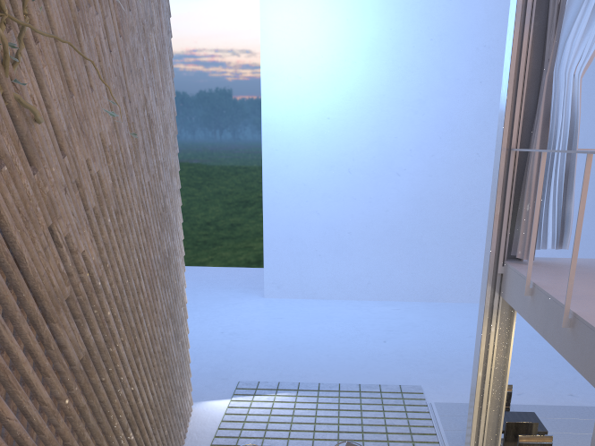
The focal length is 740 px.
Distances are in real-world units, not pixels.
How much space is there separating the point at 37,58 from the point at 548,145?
2324 millimetres

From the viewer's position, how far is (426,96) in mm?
9691

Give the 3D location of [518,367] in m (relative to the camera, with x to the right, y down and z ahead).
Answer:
(2.07, 1.30, 6.81)

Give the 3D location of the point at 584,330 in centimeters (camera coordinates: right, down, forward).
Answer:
(90, 32, 231)

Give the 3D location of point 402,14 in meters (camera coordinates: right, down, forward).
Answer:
(1.22, -2.24, 9.64)

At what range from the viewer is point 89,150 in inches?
99.9

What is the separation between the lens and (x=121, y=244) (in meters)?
2.99

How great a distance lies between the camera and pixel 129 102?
340 cm

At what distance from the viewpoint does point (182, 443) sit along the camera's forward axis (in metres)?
4.68

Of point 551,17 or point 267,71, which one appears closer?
point 551,17

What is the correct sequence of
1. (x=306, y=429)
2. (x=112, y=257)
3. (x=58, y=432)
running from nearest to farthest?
(x=58, y=432)
(x=112, y=257)
(x=306, y=429)

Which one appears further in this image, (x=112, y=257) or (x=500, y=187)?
(x=500, y=187)

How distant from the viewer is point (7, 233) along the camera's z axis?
1.69m

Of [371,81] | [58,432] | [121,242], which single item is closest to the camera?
[58,432]

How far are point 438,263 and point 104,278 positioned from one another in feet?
25.1

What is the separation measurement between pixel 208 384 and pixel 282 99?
4.52 metres

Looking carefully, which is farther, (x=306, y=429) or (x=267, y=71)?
(x=267, y=71)

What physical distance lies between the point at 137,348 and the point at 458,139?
7.13 m

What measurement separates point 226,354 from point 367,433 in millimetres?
2437

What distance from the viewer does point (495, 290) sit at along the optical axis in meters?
3.61

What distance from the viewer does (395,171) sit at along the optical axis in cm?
978

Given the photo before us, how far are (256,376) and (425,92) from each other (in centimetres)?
466

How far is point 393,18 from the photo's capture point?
31.6ft
